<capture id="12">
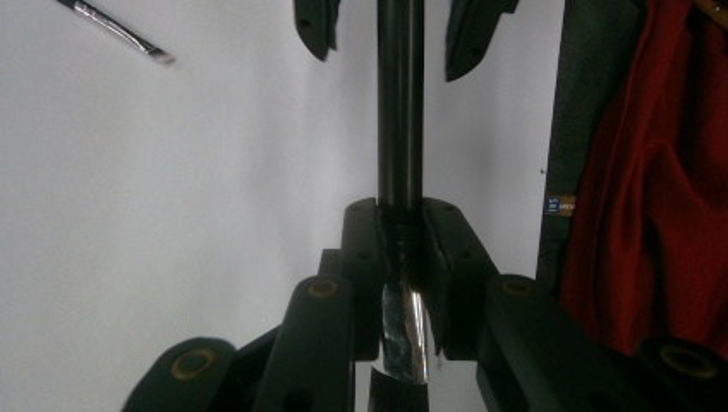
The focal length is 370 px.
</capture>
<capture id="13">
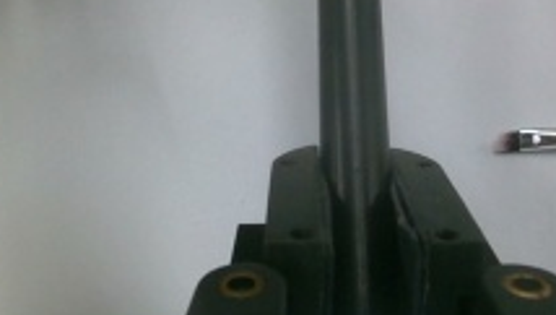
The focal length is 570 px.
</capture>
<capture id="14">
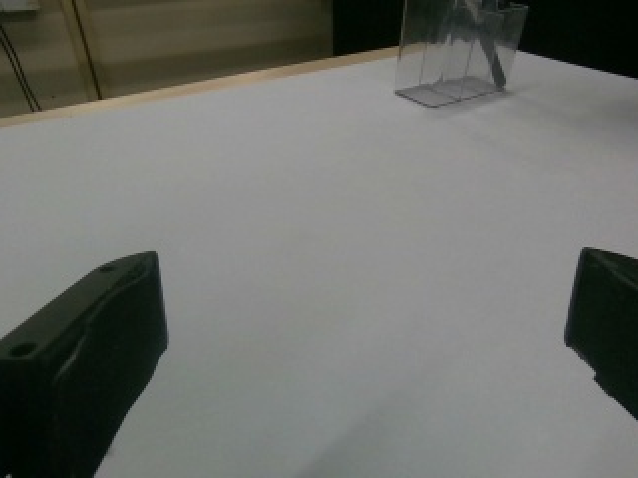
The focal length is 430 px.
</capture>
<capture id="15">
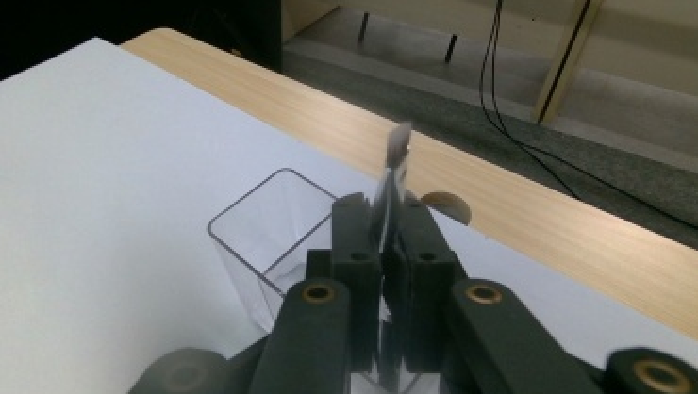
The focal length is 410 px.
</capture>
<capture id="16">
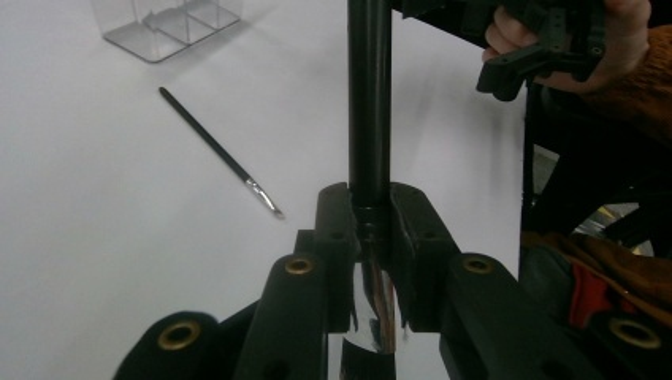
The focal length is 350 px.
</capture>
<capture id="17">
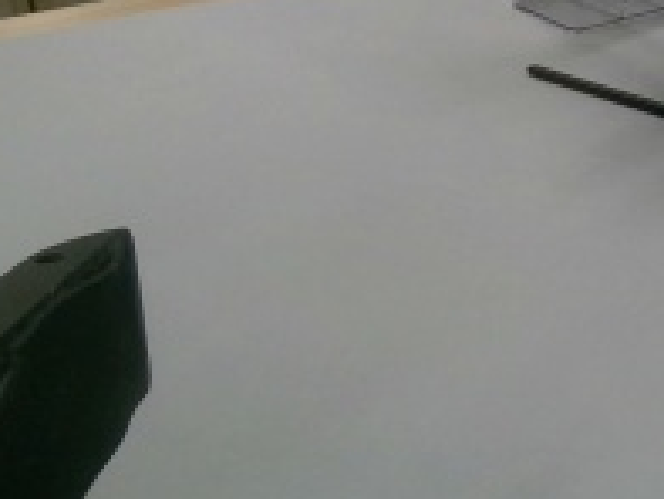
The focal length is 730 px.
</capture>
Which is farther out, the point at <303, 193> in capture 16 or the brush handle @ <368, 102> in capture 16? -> The point at <303, 193> in capture 16 is deeper.
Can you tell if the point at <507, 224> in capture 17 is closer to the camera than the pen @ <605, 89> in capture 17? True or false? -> True
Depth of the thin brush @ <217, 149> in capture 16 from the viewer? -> Somewhere near 24.9 cm.
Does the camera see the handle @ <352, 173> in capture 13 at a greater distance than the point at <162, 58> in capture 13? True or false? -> False
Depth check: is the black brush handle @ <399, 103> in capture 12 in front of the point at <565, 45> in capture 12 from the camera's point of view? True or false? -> True
